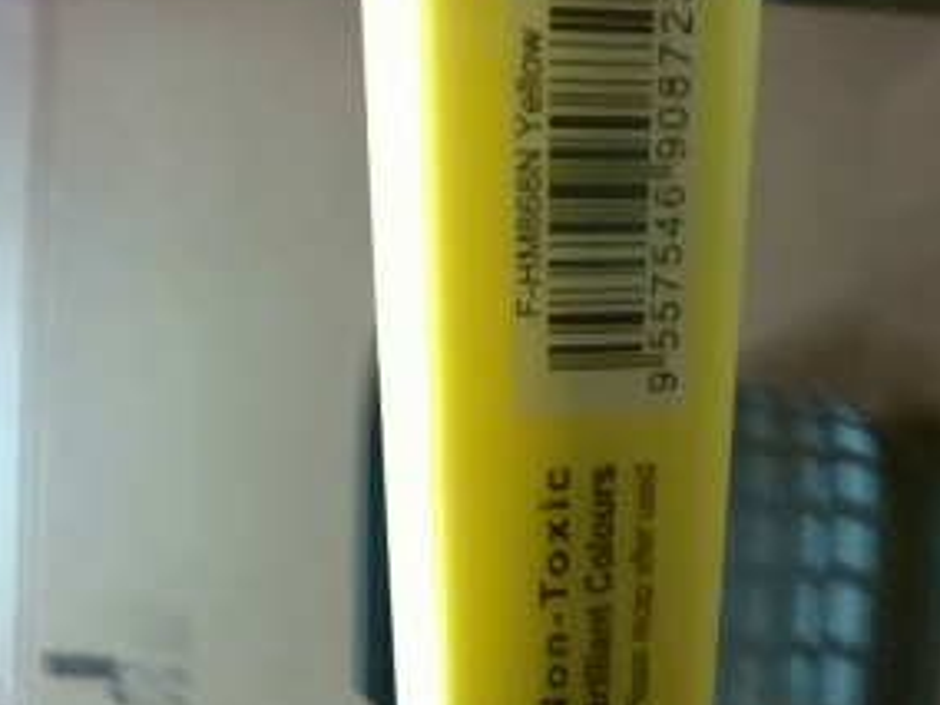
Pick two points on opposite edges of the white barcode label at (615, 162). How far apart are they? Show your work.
Actual size ≈ 1.2 cm
Opposite edges: (514, 162), (693, 162)
Size in the image = 693 − 514 = 179 px
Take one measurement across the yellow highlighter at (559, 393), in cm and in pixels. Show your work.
Actual size ≈ 2.5 cm
Opposite edges: (382, 393), (729, 393)
Size in the image = 729 − 382 = 347 px
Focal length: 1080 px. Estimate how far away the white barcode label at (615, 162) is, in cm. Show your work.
Depth = focal length × actual size / size in the image = 1080 × 1.2 / 179 = 7.2 cm
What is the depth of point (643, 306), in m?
0.072
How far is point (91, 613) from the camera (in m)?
0.900
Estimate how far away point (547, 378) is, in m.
0.072
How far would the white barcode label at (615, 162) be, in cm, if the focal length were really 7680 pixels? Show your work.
Depth = focal length × actual size / size in the image = 7680 × 1.2 / 179 = 51.5 cm
